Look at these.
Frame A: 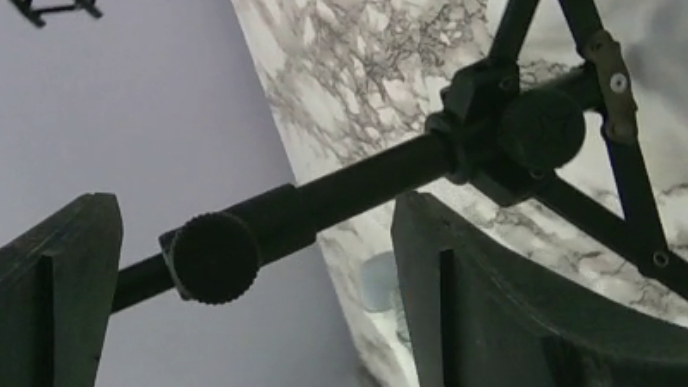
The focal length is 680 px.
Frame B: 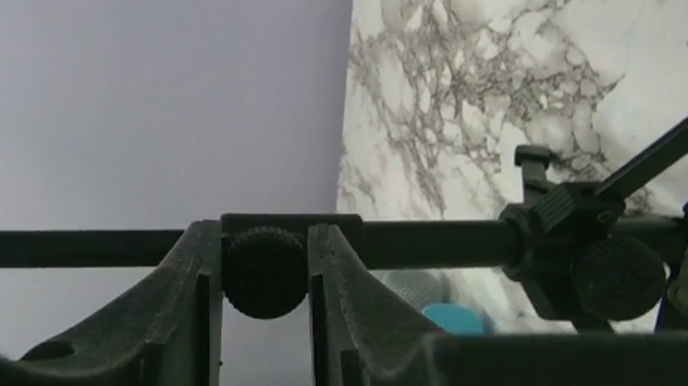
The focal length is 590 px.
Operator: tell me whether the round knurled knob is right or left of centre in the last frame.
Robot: right
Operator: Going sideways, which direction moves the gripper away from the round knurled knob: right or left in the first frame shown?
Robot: right
